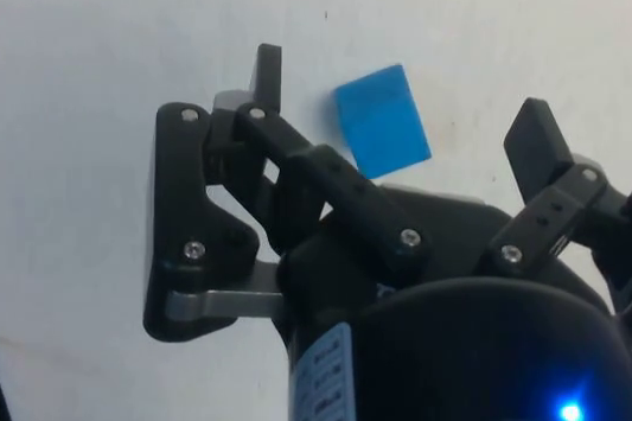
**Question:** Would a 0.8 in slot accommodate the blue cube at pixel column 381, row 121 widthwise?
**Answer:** No.

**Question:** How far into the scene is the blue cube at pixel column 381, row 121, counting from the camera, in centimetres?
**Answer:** That's 46.2 cm.

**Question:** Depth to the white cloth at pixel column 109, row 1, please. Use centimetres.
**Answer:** The depth is 46.7 cm.

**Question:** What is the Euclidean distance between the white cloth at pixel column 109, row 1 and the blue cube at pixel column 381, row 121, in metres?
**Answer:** Around 0.191 m.

